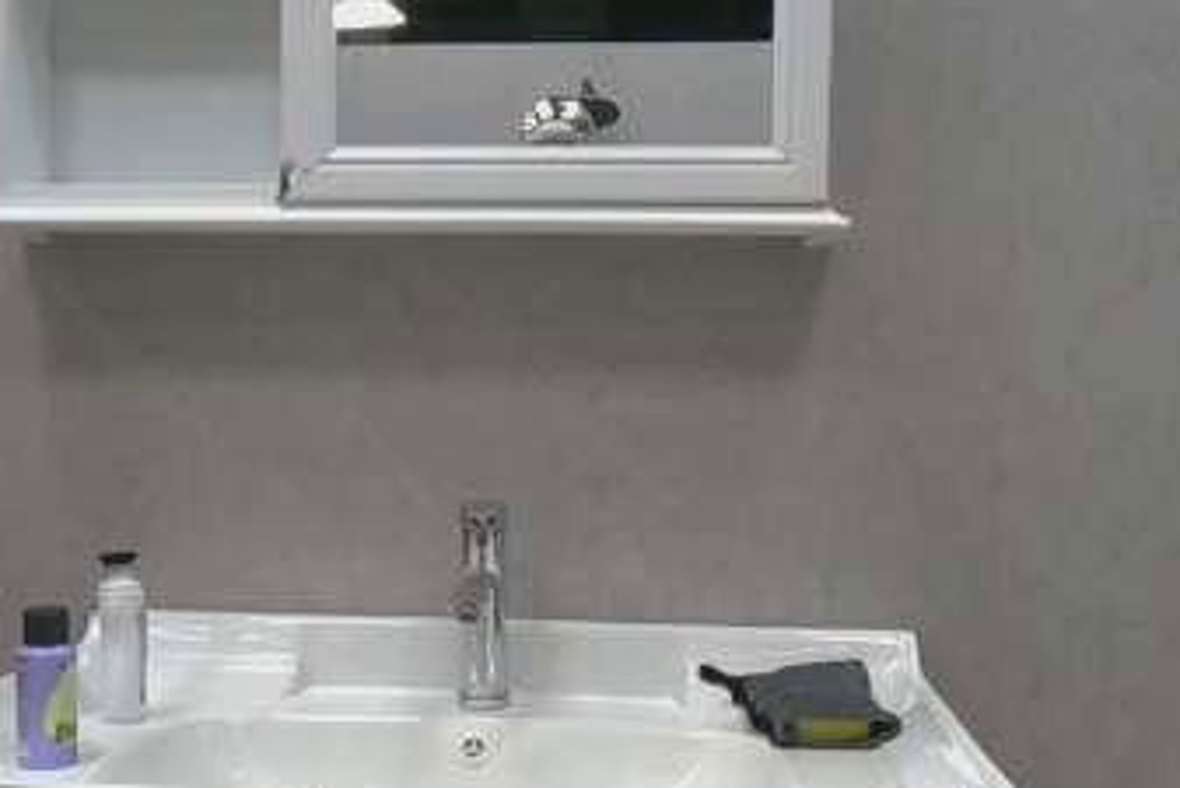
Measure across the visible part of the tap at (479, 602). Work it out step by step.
Actual size ≈ 19.5 cm
Edges: (478, 502), (482, 708)
Size in the image = √((482 − 478)² + (708 − 502)²) = 206 px
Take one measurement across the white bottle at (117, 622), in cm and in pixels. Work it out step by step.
Actual size ≈ 14.7 cm
Edges: (117, 551), (117, 719)
Size in the image = 719 − 551 = 168 px
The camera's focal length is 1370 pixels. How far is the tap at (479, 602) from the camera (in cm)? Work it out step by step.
Depth = focal length × actual size ÷ size in the image = 1370 × 19.5 ÷ 206 = 129.7 cm
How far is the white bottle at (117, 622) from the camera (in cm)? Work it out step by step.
Depth = focal length × actual size ÷ size in the image = 1370 × 14.7 ÷ 168 = 119.9 cm
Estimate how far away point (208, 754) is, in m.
1.20
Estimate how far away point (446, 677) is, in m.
1.33
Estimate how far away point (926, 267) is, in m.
1.29
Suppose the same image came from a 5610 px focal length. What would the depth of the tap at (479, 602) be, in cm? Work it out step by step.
Depth = focal length × actual size ÷ size in the image = 5610 × 19.5 ÷ 206 = 531.0 cm
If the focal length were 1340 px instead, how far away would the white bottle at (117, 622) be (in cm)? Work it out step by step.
Depth = focal length × actual size ÷ size in the image = 1340 × 14.7 ÷ 168 = 117.2 cm
